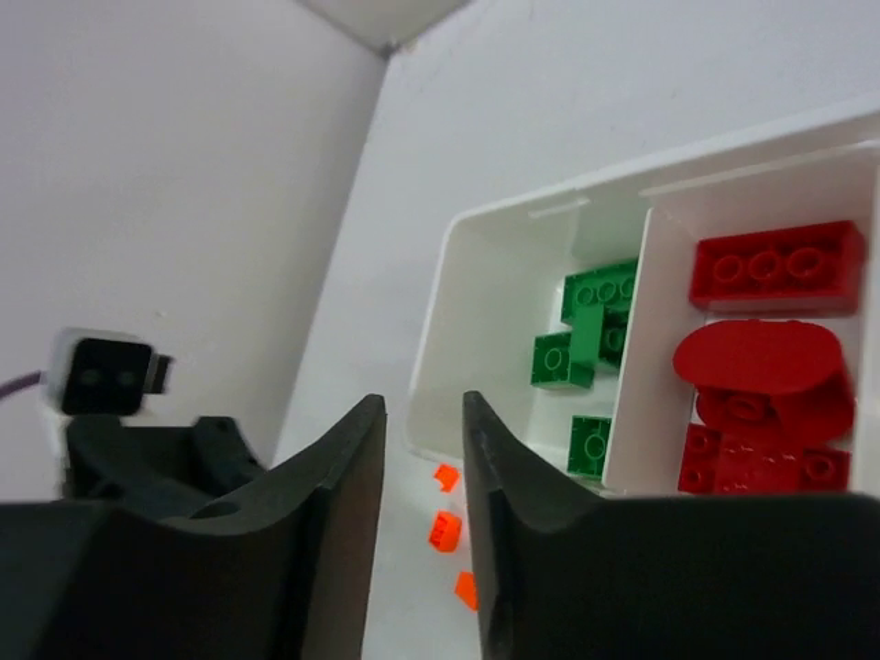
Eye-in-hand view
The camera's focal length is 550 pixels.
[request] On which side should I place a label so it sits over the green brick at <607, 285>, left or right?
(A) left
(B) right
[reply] B
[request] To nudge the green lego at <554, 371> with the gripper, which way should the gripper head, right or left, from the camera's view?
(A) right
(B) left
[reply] A
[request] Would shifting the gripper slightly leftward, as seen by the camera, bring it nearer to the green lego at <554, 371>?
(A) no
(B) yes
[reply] A
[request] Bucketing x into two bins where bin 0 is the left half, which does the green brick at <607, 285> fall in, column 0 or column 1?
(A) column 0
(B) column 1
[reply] B
